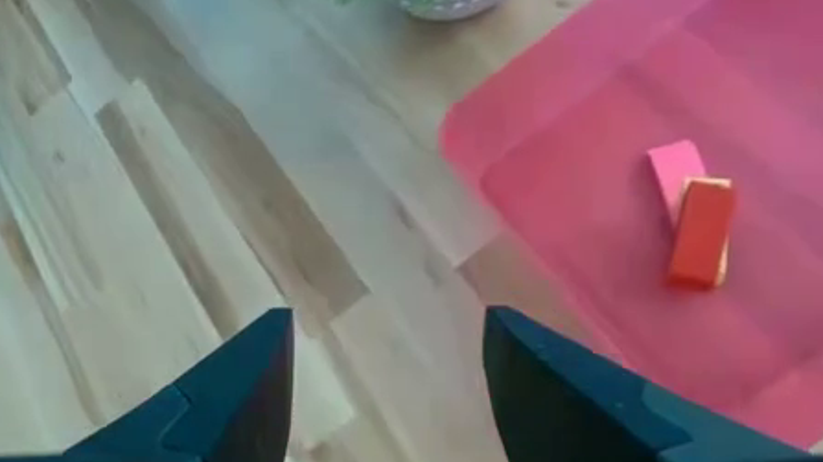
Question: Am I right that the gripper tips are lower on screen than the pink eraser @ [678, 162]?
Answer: yes

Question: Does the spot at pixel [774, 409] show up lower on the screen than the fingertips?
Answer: yes

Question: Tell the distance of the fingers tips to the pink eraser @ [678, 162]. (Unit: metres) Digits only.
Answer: 0.254

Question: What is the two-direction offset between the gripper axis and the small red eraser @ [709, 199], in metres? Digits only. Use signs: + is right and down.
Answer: [0.157, 0.026]

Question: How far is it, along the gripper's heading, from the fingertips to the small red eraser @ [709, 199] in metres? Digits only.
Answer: 0.163

